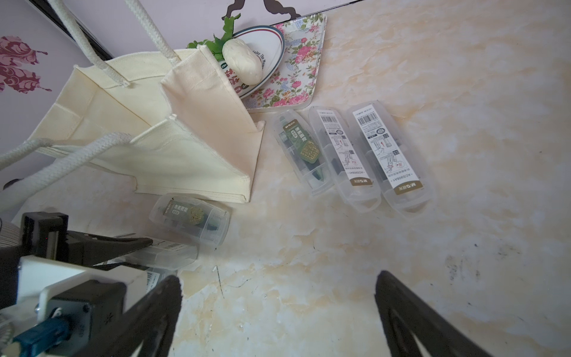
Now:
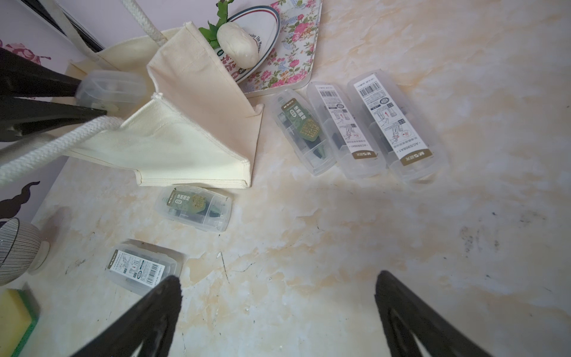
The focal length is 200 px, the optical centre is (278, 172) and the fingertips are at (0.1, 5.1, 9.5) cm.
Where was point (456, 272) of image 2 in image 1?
[441, 298]
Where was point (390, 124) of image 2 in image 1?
[386, 154]
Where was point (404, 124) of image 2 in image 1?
[398, 155]
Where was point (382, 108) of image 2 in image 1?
[378, 138]
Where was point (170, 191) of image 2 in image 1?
[167, 200]
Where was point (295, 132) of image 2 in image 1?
[296, 152]
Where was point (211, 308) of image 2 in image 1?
[205, 323]
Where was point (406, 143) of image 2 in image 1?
[400, 173]
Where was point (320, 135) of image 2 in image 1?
[319, 158]
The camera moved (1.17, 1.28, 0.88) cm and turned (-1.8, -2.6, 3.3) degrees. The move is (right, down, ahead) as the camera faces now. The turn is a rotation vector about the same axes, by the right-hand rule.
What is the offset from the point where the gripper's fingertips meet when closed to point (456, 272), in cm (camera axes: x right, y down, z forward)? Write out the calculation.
In image 1: (441, 298)
Lens distortion: small, but non-square pixels can throw off triangulation
Depth ≈ 15.4 cm
Right of the camera ≈ 13.8 cm
Down from the camera ≈ 7.3 cm
From the fingertips = (right, down, depth) − fingertips = (13.8, 7.3, 15.4) − (0.1, 5.1, 9.5) = (13.7, 2.2, 5.9) cm
Would closing now pinch that exact spot? no
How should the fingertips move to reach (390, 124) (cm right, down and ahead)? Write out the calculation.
In image 1: (386, 154)
Lens distortion: small, but non-square pixels can throw off triangulation
Depth ≈ 20.1 cm
Right of the camera ≈ 11.4 cm
Down from the camera ≈ -4.4 cm
From the fingertips = (right, down, depth) − fingertips = (11.4, -4.4, 20.1) − (0.1, 5.1, 9.5) = (11.3, -9.5, 10.6) cm
Would closing now pinch that exact spot? no
